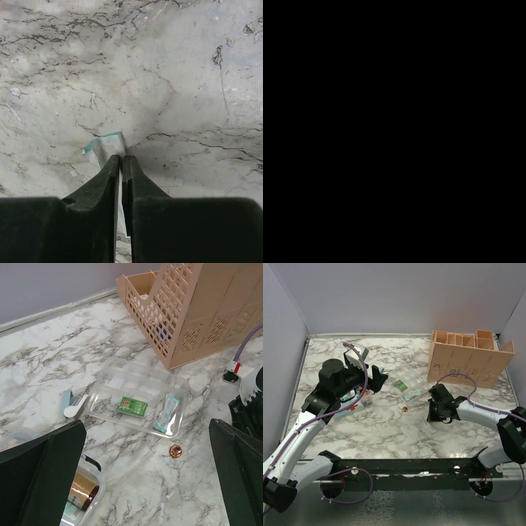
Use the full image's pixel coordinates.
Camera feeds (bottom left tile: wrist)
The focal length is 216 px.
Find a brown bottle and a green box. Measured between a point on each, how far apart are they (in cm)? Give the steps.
Brown bottle: pixel (81, 487), depth ≈ 34.7 cm
Green box: pixel (132, 406), depth ≈ 46.0 cm
Difference across the image ≈ 14.5 cm
Depth difference = 46.0 − 34.7 = 11.3 cm
Total distance = √(difference across the image² + depth difference²) = √(14.5² + 11.3²) = 18.4 cm
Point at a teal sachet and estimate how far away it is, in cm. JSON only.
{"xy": [168, 414], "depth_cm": 48.3}
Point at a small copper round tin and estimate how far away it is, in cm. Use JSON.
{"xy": [176, 451], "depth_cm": 44.9}
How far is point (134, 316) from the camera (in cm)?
60.3
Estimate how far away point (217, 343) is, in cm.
56.0
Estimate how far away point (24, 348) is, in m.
0.512
